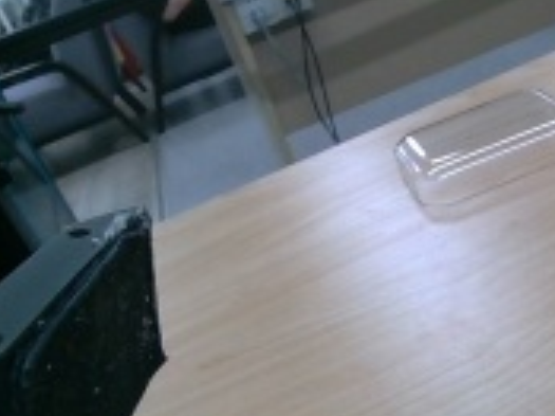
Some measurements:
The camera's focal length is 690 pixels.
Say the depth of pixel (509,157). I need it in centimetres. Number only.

48.6

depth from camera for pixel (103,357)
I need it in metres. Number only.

0.085

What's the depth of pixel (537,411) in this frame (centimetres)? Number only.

28.9

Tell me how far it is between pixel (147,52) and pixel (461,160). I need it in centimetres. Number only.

275.7

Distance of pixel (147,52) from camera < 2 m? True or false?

False

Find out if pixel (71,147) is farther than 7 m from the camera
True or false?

False

